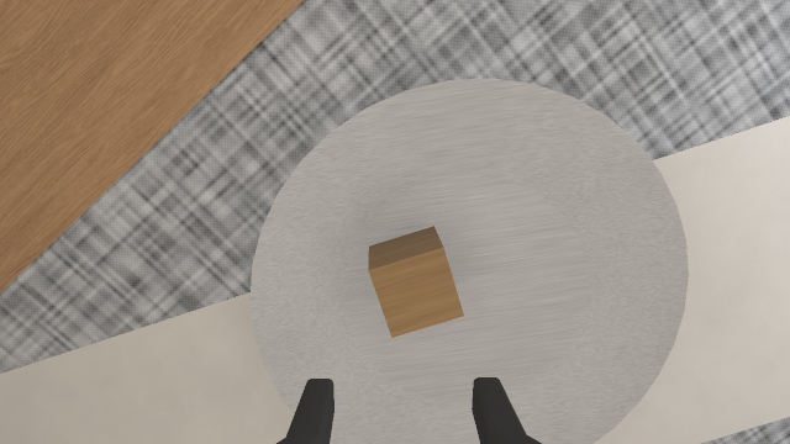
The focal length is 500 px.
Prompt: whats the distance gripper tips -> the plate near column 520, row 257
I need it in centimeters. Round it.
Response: 18 cm

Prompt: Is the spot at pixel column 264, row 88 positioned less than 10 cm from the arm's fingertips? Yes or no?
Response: No

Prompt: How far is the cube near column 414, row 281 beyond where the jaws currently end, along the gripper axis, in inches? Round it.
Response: 5 in

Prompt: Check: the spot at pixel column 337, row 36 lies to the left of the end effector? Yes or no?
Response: Yes

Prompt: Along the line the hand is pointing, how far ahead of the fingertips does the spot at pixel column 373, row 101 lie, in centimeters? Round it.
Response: 17 cm

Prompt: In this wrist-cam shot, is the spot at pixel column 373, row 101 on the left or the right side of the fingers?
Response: Left

